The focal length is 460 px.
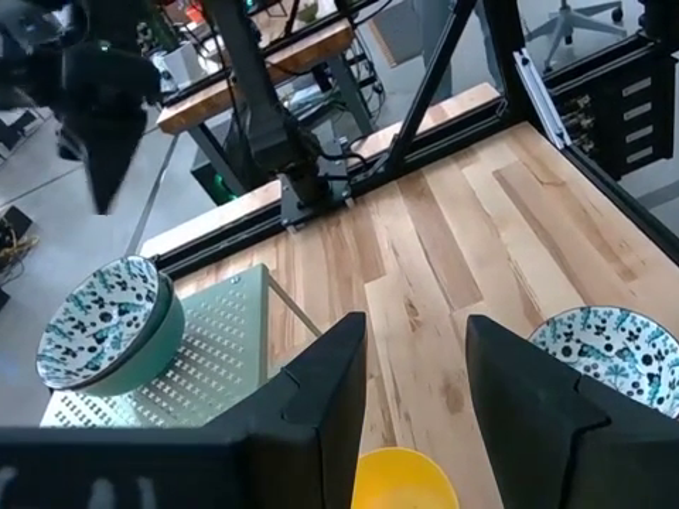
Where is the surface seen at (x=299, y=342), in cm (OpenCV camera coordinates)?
(-5.1, 11.6, 60.7)

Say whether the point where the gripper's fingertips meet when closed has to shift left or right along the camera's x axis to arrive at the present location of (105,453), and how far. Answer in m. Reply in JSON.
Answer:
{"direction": "left", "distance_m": 0.038}

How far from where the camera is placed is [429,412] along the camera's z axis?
17.71 inches

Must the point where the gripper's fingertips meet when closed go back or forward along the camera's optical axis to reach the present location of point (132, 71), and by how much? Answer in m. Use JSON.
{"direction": "forward", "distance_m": 0.260}

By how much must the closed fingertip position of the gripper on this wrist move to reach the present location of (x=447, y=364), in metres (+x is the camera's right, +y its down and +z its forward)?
(0.096, 0.097, 0.372)

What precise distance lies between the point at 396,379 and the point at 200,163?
196.9cm

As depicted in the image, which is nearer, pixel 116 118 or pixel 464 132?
pixel 116 118

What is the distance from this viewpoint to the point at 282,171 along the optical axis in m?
0.742

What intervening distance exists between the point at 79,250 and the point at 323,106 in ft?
7.649

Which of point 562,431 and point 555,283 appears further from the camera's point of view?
point 555,283

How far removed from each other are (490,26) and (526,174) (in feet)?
0.703

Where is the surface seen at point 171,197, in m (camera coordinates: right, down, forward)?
(-1.296, -0.447, 3.710)

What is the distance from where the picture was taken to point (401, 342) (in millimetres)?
528

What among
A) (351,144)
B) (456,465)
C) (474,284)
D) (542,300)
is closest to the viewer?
(456,465)

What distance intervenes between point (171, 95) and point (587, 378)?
2065 millimetres

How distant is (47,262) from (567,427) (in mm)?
4471

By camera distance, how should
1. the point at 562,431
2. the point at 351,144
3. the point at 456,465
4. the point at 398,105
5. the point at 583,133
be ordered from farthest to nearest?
the point at 398,105 → the point at 351,144 → the point at 583,133 → the point at 456,465 → the point at 562,431

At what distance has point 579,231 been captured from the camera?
1.703ft

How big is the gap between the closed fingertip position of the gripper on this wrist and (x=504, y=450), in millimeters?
33

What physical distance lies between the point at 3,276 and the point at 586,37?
15.811 feet

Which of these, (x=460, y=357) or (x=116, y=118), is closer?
(x=116, y=118)

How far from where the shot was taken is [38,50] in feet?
1.272

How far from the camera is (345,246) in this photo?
70.5cm

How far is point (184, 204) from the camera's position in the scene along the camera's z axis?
3506mm

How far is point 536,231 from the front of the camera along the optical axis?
55.0cm

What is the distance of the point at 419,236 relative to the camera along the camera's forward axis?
2.111 ft

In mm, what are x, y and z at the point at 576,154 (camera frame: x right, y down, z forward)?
(332, -140, 611)
